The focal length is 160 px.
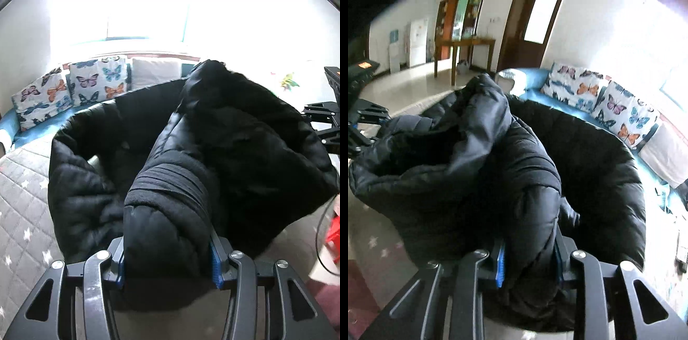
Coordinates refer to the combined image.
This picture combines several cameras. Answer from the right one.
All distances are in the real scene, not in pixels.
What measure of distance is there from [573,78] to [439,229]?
206.7cm

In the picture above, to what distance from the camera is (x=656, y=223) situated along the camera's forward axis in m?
0.29

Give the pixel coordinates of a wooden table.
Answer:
(465, 44)

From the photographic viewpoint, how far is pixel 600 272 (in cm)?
5.4

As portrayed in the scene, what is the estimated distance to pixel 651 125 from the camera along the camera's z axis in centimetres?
127.6

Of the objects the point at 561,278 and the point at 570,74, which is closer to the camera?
the point at 561,278

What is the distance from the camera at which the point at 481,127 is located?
124 millimetres

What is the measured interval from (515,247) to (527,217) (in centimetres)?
1.9

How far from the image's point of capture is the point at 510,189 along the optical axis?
0.10 metres

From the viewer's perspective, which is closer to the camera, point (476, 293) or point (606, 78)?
point (476, 293)

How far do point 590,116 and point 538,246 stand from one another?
6.144 feet

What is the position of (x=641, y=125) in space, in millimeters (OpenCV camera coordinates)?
(1354, -531, 1346)

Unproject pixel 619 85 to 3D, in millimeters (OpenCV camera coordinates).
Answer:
(1133, -998, 1394)

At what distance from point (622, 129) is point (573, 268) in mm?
1894

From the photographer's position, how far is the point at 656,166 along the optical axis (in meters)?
1.31

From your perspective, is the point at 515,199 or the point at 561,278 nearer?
the point at 561,278

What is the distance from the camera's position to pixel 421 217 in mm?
113

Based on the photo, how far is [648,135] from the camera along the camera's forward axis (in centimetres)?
136.4
